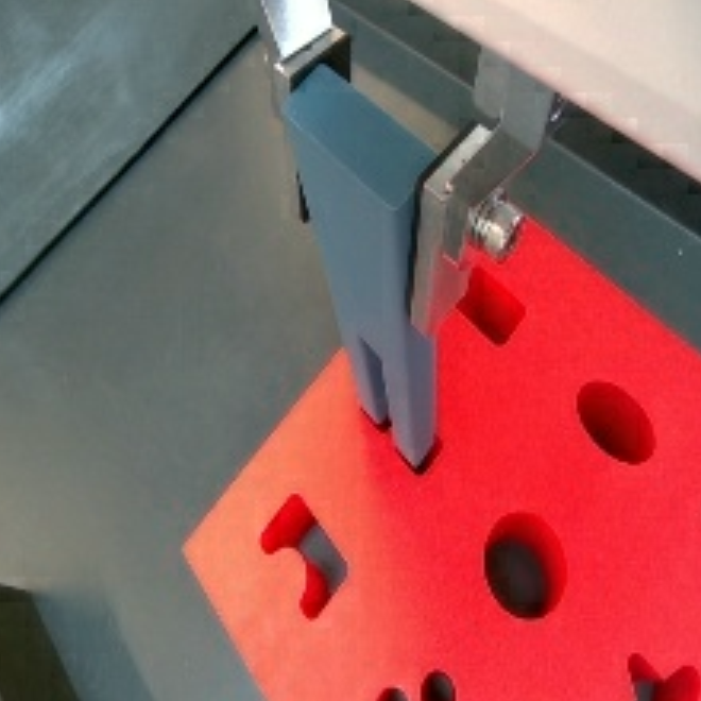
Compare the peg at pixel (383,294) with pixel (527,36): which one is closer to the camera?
Pixel (527,36).
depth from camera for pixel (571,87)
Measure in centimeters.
7.3 centimeters.
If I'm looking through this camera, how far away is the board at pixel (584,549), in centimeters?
21.8 centimeters.
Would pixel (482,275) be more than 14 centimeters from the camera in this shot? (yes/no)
Yes.
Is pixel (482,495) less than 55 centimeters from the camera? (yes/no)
Yes.
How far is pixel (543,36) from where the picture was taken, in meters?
0.072 meters.
